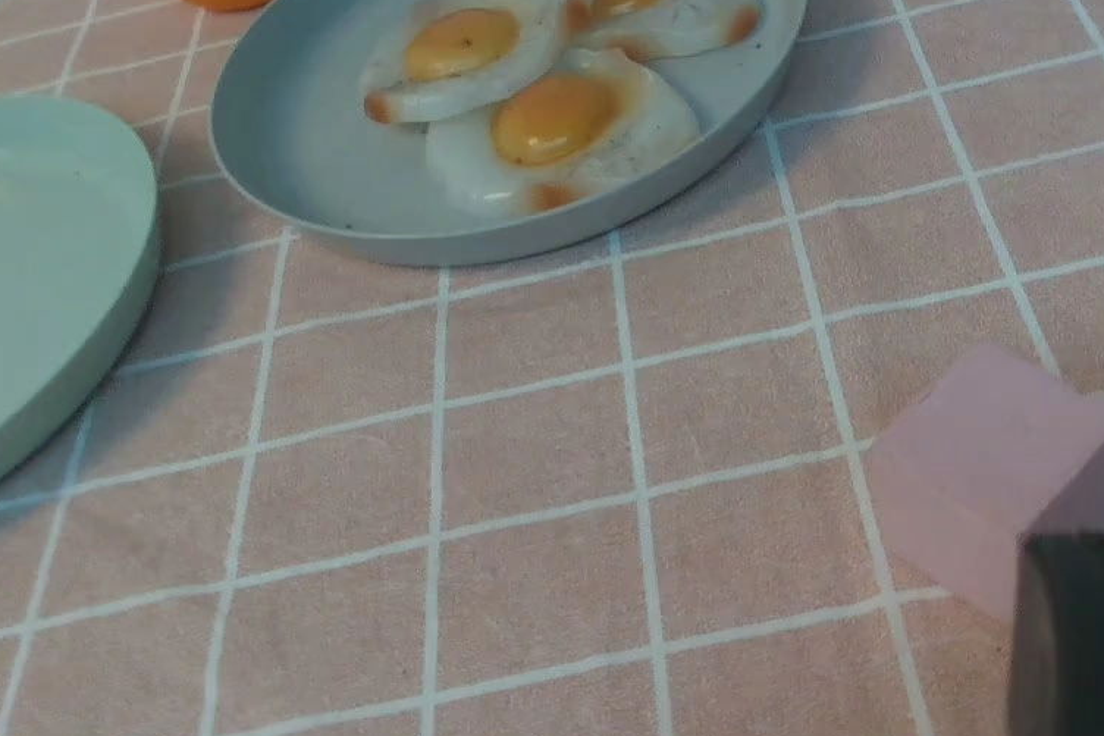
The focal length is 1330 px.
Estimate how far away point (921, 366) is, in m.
0.307
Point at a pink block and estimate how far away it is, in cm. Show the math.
Location: (1001, 464)
Endpoints: (909, 563), (1086, 395)
Span in the image = √((1086 - 909)² + (563 - 395)²) = 244 px
Actual span ≈ 4.8 cm
Distance from the camera = focal length · actual span / span in the image = 1330 · 4.8 / 244 = 26.2 cm
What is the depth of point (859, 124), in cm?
37.5
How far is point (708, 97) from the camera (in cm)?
39.1
